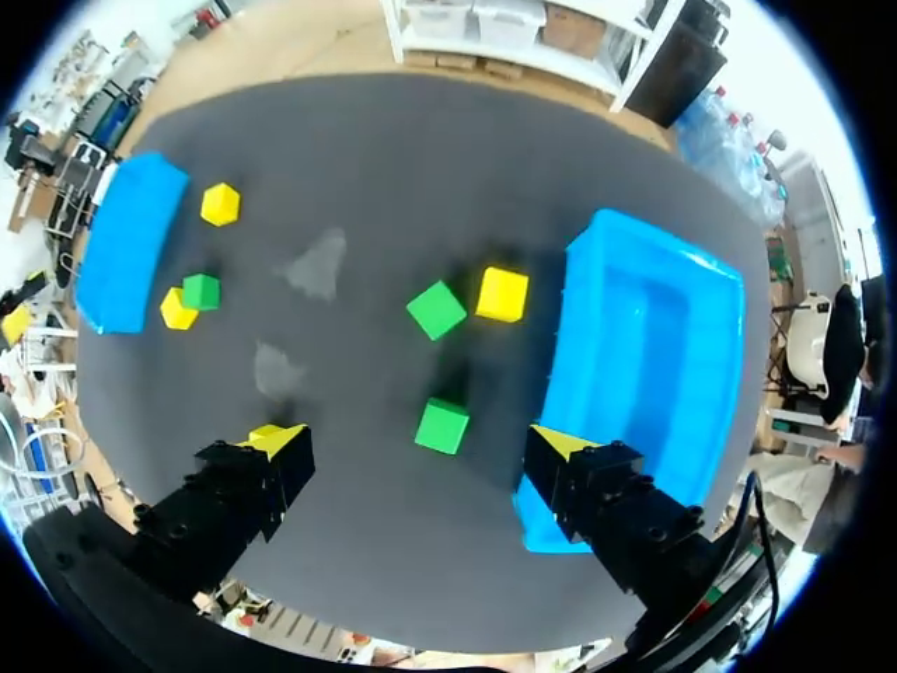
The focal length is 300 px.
7 cm of clearance, enough for the green cube located at x=437, y=311?
Answer: Yep
What depth would a depth sensor at the camera report for the green cube located at x=437, y=311? Use cm. No need to be exact.
Answer: 19 cm
what depth is the stray yellow cube located at x=178, y=316 at
Use cm. No need to be exact.
Answer: 22 cm
